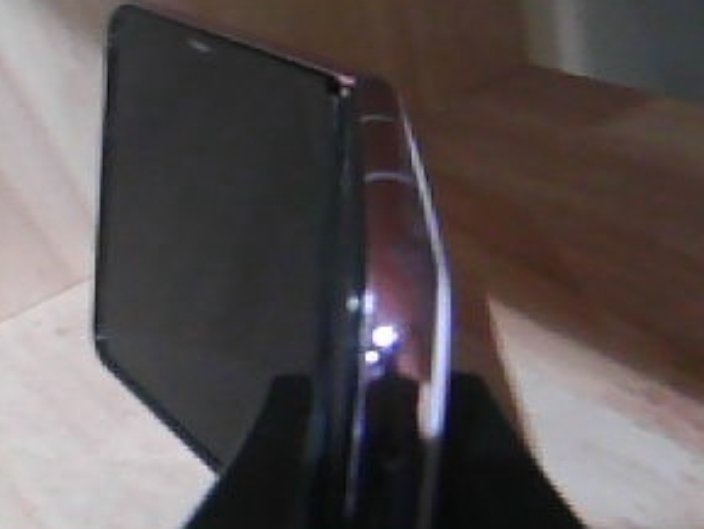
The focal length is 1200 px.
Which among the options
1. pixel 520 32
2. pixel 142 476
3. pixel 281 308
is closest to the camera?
pixel 281 308

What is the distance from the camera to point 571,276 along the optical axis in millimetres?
258

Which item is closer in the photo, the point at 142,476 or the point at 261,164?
the point at 261,164

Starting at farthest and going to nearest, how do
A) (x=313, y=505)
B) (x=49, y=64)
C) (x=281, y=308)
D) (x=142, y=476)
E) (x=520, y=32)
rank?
(x=520, y=32), (x=49, y=64), (x=142, y=476), (x=281, y=308), (x=313, y=505)

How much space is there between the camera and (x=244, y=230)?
204 mm

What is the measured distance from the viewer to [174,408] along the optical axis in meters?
0.229

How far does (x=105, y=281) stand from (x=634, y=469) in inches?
4.25

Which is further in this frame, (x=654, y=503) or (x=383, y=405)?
(x=654, y=503)

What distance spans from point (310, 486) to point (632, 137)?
0.783ft

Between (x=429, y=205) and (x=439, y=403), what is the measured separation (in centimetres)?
2.3

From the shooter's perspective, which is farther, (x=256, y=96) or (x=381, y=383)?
(x=256, y=96)

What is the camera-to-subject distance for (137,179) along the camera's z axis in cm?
22.9

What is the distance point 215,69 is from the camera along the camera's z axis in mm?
206

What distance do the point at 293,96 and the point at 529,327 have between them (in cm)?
8.4

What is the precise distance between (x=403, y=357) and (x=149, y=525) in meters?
0.130

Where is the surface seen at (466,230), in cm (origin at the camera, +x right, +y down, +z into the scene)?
(2.7, -0.8, 28.3)

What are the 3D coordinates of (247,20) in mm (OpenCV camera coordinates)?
(-26, -60, 292)

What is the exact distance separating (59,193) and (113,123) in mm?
48

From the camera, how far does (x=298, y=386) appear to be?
114mm

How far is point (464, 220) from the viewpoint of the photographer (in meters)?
0.288

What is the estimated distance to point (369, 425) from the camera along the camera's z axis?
0.101 m

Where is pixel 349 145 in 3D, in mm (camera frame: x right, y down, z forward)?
(0, -14, 145)

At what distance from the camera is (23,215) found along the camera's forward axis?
0.895ft
